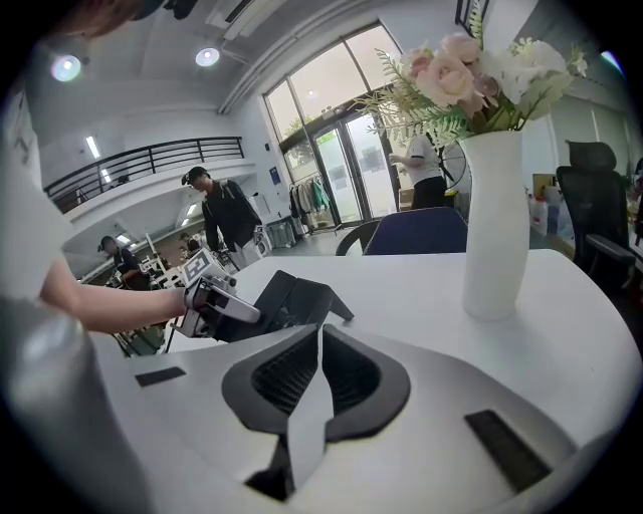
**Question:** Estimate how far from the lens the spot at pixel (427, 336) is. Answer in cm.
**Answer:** Around 17.3 cm

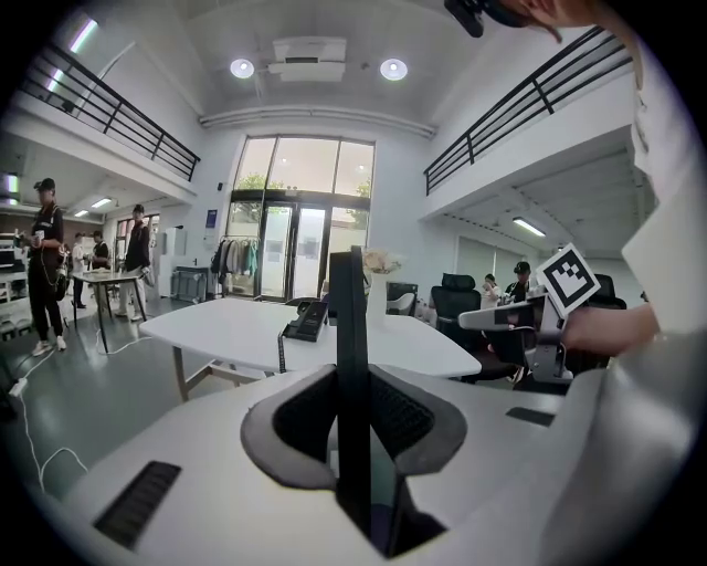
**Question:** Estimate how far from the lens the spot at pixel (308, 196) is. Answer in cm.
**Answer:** Around 364.5 cm

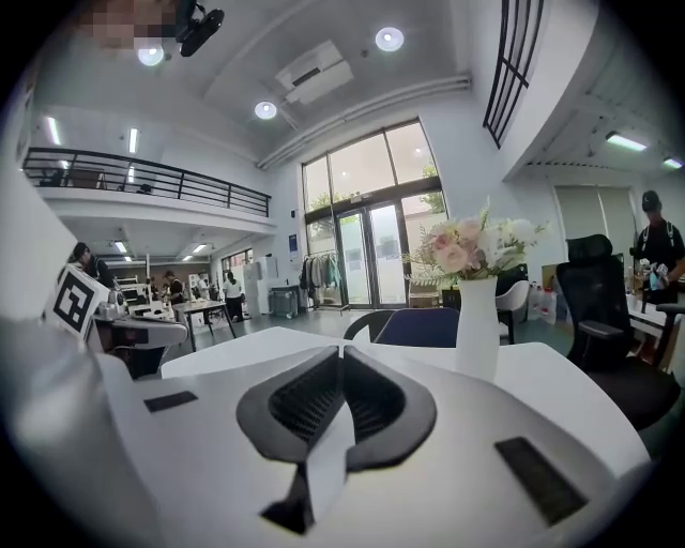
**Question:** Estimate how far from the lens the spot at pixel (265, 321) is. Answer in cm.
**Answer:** Around 366.2 cm

